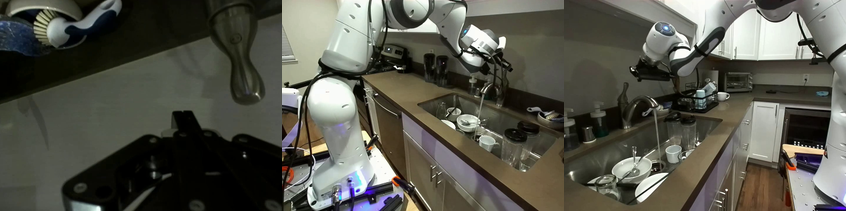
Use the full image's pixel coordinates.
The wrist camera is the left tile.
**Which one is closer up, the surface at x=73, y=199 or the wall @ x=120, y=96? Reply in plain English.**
Of the surface at x=73, y=199 and the wall @ x=120, y=96, the camera is closer to the surface at x=73, y=199.

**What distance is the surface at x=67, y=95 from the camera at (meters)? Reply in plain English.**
From the lens, the surface at x=67, y=95 is about 0.474 m away.

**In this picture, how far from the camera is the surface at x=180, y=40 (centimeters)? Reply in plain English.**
The estimated depth of the surface at x=180, y=40 from the camera is 36.7 cm.

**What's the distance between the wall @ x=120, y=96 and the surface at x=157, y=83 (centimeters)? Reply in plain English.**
A string stretched from the wall @ x=120, y=96 to the surface at x=157, y=83 would measure 7.9 cm.

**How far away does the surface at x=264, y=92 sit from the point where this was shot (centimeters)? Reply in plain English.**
The estimated depth of the surface at x=264, y=92 from the camera is 17.8 cm.

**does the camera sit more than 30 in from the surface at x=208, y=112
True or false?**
False

